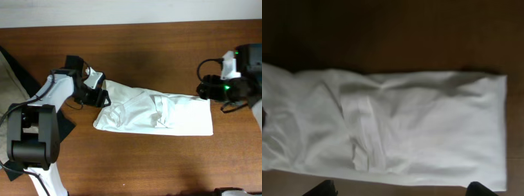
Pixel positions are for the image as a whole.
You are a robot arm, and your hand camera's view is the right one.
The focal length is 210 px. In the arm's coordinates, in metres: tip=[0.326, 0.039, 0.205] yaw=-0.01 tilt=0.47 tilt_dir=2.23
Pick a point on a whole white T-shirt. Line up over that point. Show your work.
Whole white T-shirt: at (380, 131)
Going straight down, the gripper lands at: (446, 130)
Error right in the image ≈ -0.104 m
Error up in the image ≈ -0.007 m
Image right, in the arm's axes = (cos(yaw), sin(yaw)) = (cos(-0.01), sin(-0.01)) = (1.000, -0.010)
Image up, in the arm's axes = (-sin(yaw), cos(yaw)) = (0.010, 1.000)
Move = error right · image right + error up · image up = -0.104 · (1.000, -0.010) + (-0.007) · (0.010, 1.000) = (-0.104, -0.006) m
Goal = tip + move = (0.326, 0.039) + (-0.104, -0.006) = (0.222, 0.033) m
Distance to move = √((-0.104)² + (-0.006)²) = 0.104 m
Lined up already (within 0.02 m)? 0.104 ≥ 0.02, so no
